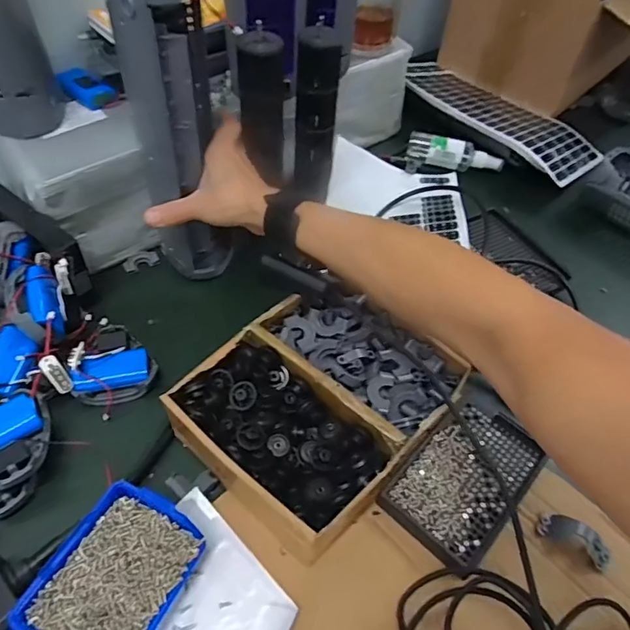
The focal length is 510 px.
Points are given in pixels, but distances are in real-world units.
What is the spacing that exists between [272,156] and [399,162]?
0.24 m

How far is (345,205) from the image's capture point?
25.14 inches

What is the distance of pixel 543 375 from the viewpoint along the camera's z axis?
260mm

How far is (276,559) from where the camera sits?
1.290ft

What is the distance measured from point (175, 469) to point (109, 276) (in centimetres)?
24.0

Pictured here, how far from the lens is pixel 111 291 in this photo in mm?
562

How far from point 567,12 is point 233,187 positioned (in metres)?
0.57

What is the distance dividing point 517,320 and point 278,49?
333mm

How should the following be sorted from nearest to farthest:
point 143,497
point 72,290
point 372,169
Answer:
point 143,497, point 72,290, point 372,169

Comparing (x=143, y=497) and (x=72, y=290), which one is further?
(x=72, y=290)

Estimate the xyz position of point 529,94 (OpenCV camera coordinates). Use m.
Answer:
(0.330, -0.339, 0.789)

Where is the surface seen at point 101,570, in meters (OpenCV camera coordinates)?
(-0.149, 0.178, 0.356)

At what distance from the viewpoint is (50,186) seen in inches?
18.99

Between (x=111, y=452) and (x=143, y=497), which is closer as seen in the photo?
(x=143, y=497)

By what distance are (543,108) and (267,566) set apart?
746 millimetres

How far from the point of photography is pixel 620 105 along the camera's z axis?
81.7 cm

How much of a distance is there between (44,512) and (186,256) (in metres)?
0.27

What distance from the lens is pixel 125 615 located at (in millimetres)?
344

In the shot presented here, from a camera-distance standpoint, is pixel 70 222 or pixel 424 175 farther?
pixel 424 175

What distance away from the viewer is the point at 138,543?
0.37 m

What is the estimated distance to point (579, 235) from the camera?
25.38 inches

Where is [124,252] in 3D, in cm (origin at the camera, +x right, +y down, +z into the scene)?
(-21.1, -7.0, 56.6)

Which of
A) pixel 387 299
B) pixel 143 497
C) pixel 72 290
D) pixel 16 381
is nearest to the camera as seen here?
pixel 387 299
